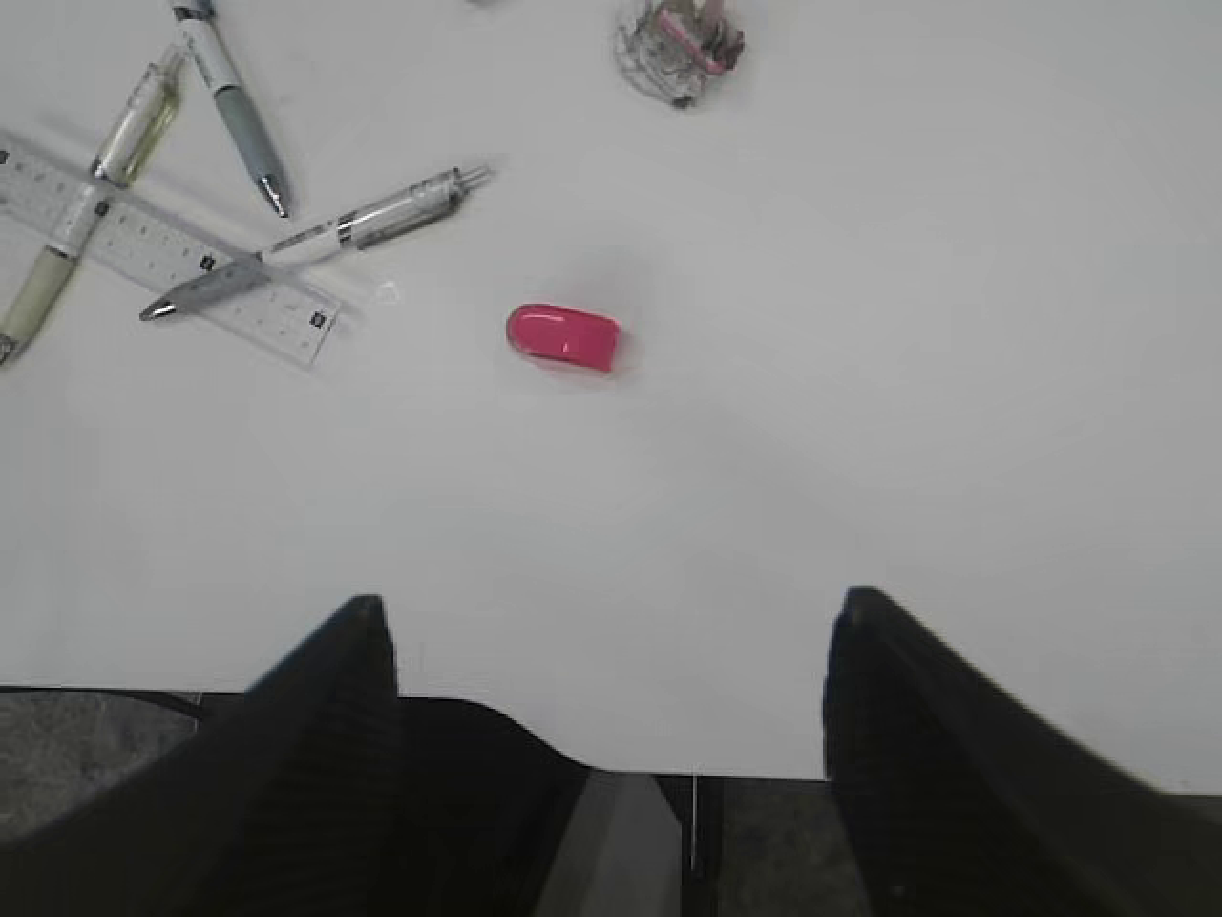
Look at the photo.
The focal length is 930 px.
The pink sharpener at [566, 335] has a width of 19 mm.
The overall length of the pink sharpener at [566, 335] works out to 42 mm.
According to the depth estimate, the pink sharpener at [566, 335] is 323 mm from the camera.
